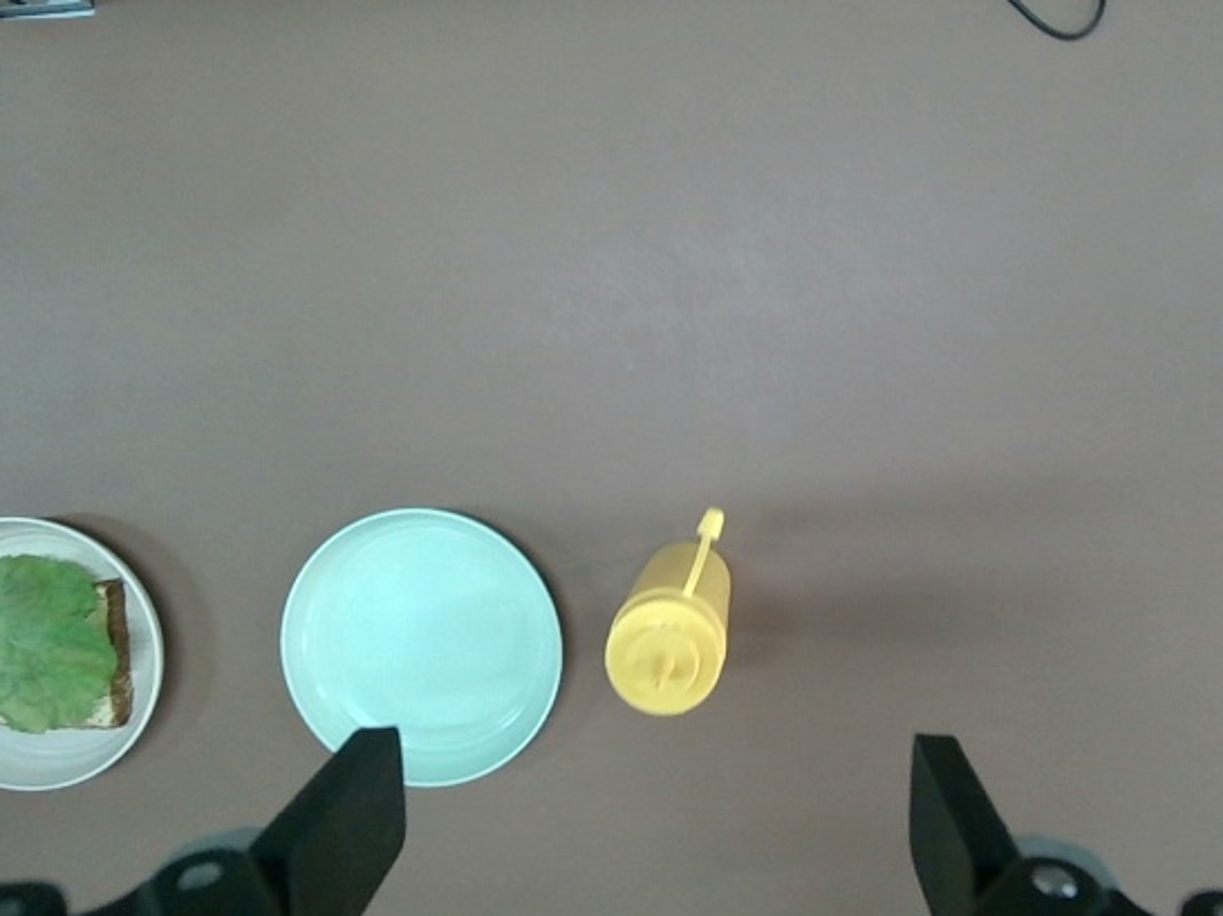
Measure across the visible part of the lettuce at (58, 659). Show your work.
Real size ≈ 12.1 cm
Opposite edges: (58, 561), (58, 726)
Apparent size = 726 - 561 = 165 px
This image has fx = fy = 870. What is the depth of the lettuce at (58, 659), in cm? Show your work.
Depth = focal length * real size / apparent size = 870 * 12.1 / 165 = 63.8 cm
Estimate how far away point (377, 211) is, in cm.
60.3
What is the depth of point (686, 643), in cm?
44.4
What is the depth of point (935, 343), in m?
0.596
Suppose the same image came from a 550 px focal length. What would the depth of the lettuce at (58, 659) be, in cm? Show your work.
Depth = focal length * real size / apparent size = 550 * 12.1 / 165 = 40.3 cm
